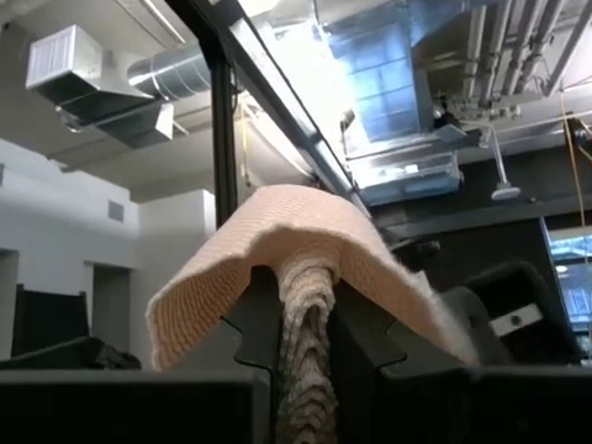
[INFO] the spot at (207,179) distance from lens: 496.9 centimeters
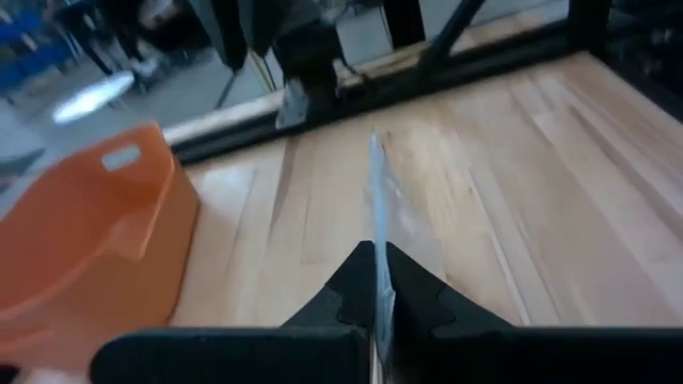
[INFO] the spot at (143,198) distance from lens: 51.8 centimeters
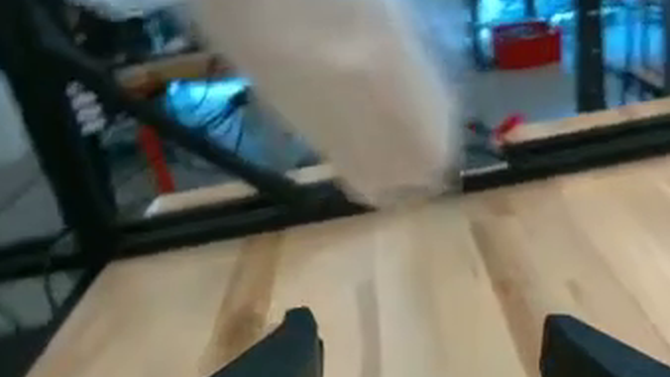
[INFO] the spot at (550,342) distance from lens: 10.0 centimeters
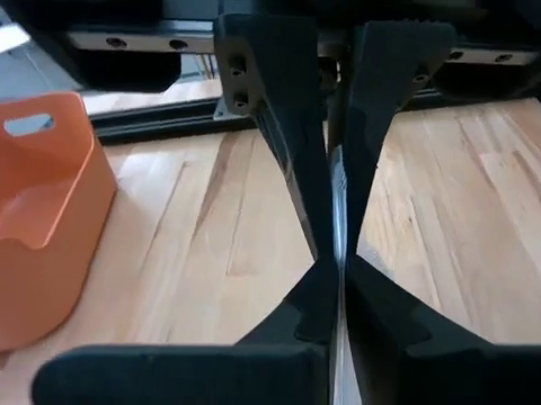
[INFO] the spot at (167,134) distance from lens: 55.9 centimeters
